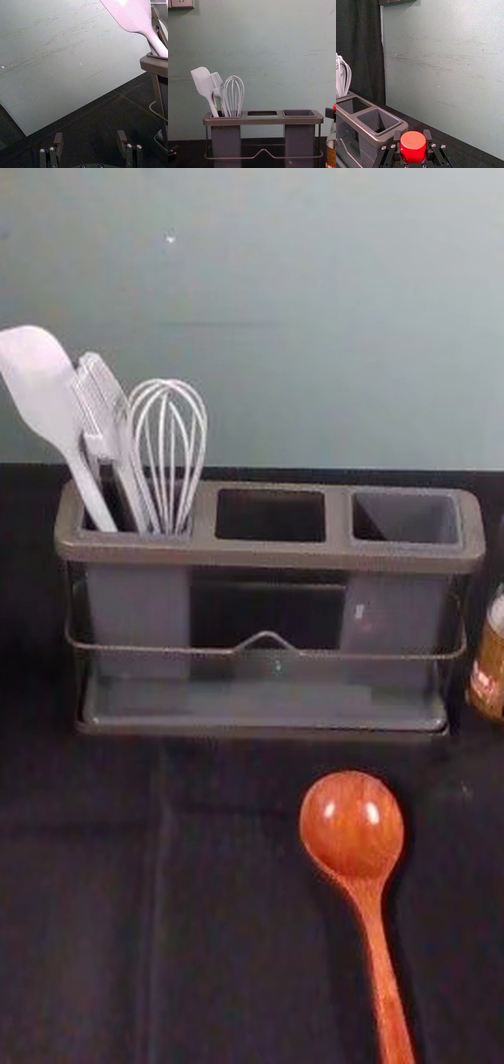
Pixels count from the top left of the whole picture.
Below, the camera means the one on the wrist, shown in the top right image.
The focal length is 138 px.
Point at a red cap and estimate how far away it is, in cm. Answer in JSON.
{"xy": [412, 146], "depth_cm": 13.1}
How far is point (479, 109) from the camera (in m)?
0.64
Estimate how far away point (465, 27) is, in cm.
60.3
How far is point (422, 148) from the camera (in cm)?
13.1
